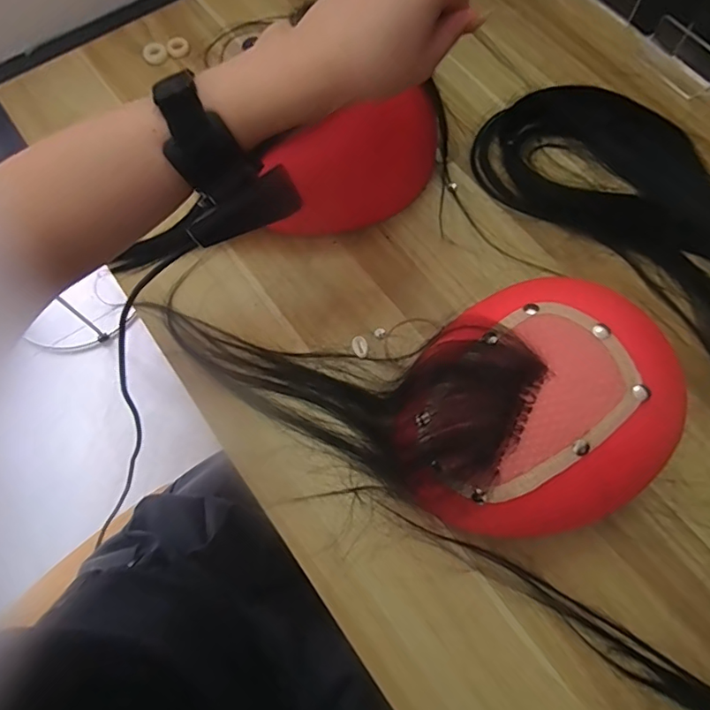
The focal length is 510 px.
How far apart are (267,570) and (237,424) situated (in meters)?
0.22

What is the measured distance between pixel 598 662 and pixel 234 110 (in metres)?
0.41

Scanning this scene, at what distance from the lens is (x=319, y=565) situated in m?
0.37

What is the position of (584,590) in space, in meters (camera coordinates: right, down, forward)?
(0.158, 0.162, 0.352)

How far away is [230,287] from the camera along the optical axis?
445 millimetres

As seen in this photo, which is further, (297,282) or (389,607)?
(297,282)

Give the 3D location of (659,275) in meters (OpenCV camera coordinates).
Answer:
(0.266, -0.069, 0.441)

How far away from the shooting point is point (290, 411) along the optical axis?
1.321 feet

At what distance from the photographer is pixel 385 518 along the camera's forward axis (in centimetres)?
37.4

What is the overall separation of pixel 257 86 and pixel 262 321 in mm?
201

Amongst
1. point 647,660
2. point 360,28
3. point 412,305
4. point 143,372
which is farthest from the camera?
point 143,372

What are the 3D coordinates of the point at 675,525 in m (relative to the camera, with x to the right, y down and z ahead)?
(0.231, 0.123, 0.367)

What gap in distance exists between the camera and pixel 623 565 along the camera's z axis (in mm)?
358

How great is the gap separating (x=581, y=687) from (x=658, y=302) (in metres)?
0.30

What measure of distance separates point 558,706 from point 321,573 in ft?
0.57

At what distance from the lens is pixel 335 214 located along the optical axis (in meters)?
0.45

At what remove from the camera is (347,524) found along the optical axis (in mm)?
372

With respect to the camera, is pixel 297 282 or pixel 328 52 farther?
pixel 297 282

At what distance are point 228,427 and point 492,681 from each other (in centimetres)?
25.5

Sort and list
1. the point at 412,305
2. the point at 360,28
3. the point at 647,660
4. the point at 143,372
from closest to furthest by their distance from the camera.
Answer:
the point at 360,28 → the point at 647,660 → the point at 412,305 → the point at 143,372

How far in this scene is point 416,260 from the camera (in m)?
0.45

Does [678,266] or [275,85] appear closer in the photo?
[275,85]

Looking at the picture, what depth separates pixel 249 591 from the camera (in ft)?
1.73
